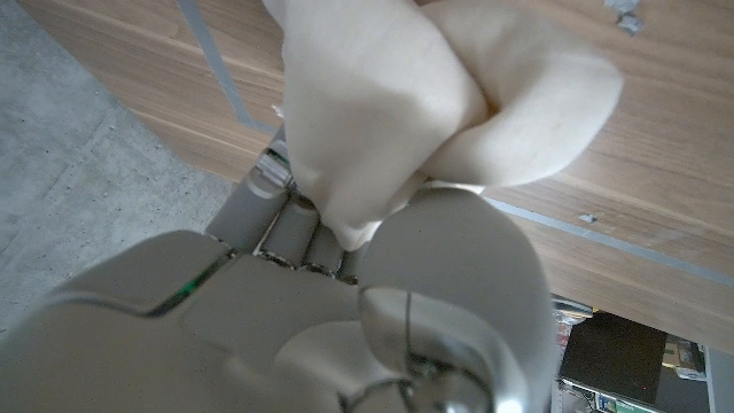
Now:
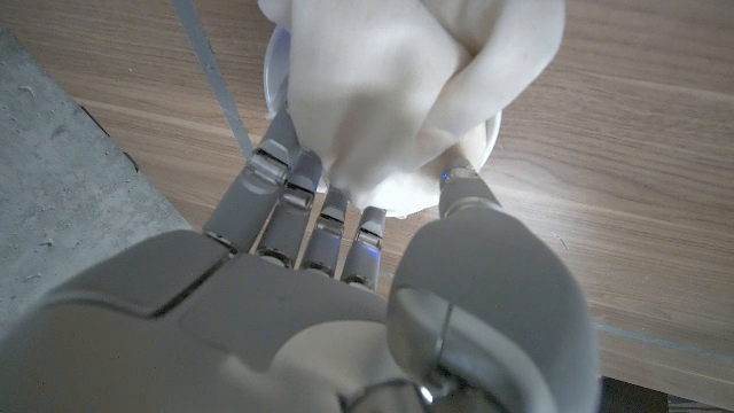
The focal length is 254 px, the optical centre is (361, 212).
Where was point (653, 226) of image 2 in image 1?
out of view
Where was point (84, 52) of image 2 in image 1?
out of view
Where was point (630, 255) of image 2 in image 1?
out of view
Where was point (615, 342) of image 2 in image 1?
[654, 276]
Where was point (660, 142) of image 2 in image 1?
out of view
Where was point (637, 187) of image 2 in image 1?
out of view
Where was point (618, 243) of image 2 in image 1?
out of view
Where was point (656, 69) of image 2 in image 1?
out of view
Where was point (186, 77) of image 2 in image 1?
out of view
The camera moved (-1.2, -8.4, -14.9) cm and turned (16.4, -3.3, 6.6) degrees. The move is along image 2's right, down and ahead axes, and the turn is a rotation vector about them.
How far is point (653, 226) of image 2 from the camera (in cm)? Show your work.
Same point in image 1: out of view, so can't triangulate
Depth by eye ≈ 23.5 cm
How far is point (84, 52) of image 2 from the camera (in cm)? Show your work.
Same point in image 1: out of view, so can't triangulate
Depth by eye ≈ 23.3 cm
